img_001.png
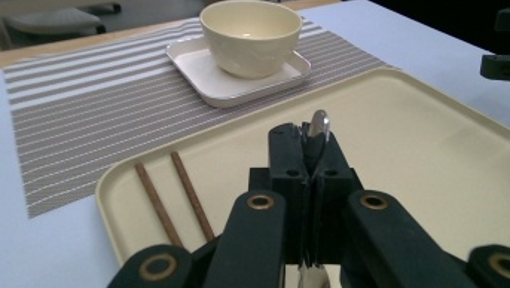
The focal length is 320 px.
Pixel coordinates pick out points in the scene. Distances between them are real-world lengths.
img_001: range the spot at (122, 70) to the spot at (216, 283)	15.8 in
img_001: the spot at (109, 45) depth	17.8 in
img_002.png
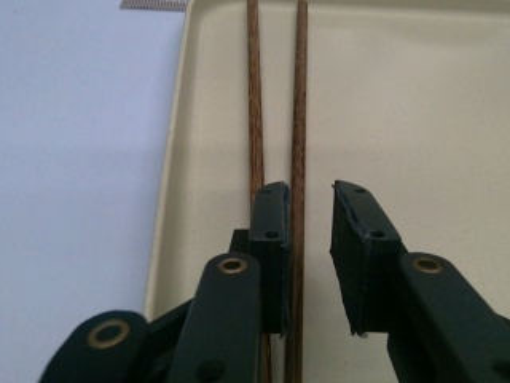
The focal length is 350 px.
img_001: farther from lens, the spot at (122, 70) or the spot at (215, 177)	the spot at (122, 70)
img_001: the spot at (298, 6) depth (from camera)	25.9 in
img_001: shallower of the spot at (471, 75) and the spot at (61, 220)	the spot at (61, 220)
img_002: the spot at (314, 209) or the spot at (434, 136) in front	the spot at (314, 209)
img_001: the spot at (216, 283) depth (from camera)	2.0 in
